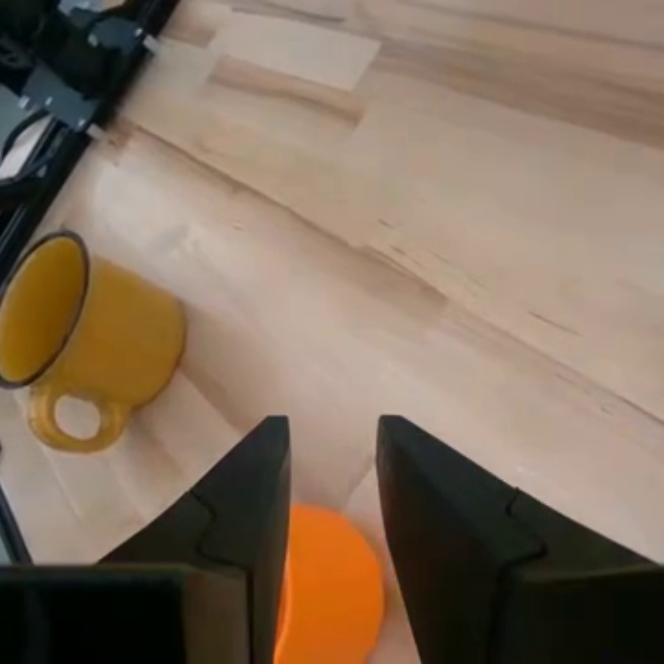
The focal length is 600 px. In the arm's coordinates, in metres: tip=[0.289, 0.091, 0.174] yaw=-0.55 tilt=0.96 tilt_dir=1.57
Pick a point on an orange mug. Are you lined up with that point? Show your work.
Orange mug: at (325, 576)
Where the gripper would land if lowered straight down: (584, 530)
Error right in the picture ≈ -0.090 m
Error up in the picture ≈ -0.018 m
Picture right, in the arm's axes = (cos(yaw), sin(yaw)) = (cos(-0.55), sin(-0.55)) = (0.853, -0.523)
Picture up, in the arm's axes = (-sin(yaw), cos(yaw)) = (0.523, 0.853)
Move = error right * picture right + error up * picture up = -0.090 * (0.853, -0.523) + (-0.018) * (0.523, 0.853) = (-0.086, 0.032) m
Target = tip + move = (0.289, 0.091) + (-0.086, 0.032) = (0.203, 0.123) m
Distance to move = sqrt((-0.086)^2 + 0.032^2) = 0.092 m
Lined up (within 0.02 m)? 0.092 >= 0.02, so no
